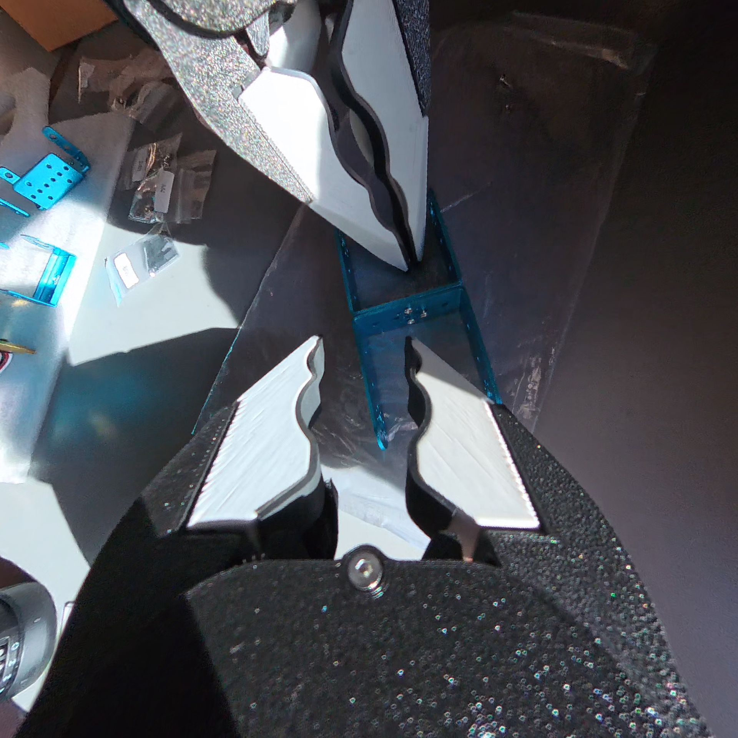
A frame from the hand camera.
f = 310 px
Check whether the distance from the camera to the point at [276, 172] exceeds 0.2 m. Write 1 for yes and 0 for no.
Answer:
0
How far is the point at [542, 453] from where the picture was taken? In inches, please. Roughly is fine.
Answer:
3 in
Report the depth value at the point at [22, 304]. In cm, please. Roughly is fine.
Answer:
24 cm
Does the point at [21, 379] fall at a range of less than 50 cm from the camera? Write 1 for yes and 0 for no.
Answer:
1
